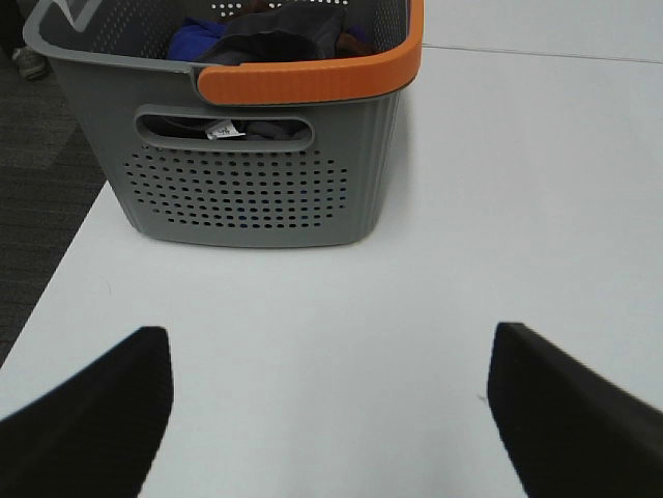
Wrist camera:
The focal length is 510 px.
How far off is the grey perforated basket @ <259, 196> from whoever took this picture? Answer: around 15.8 inches
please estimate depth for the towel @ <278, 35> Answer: around 18.7 inches
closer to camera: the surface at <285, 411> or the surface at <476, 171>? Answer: the surface at <285, 411>
